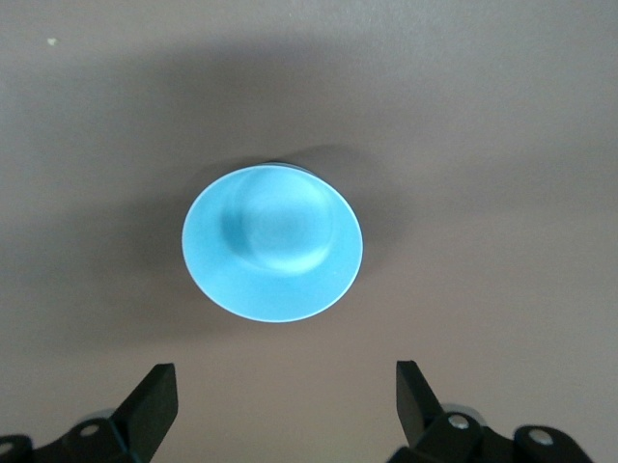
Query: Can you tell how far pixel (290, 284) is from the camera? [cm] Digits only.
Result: 30.0
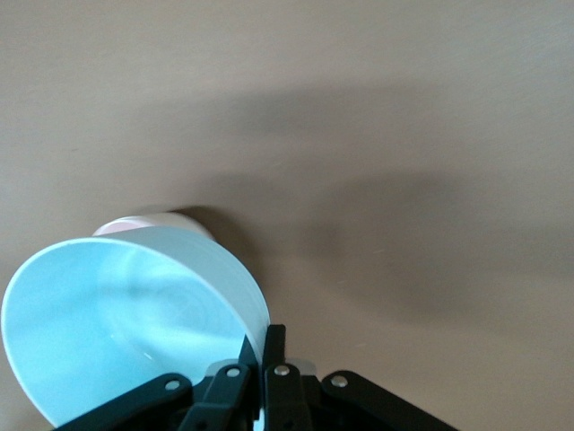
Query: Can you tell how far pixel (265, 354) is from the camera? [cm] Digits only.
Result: 13.3
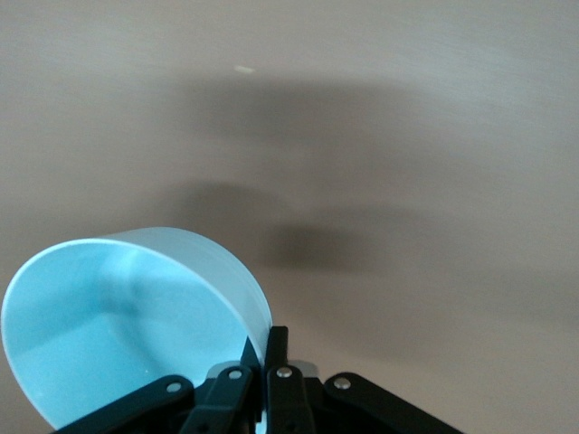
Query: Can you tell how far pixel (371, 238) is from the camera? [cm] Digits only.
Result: 23.3
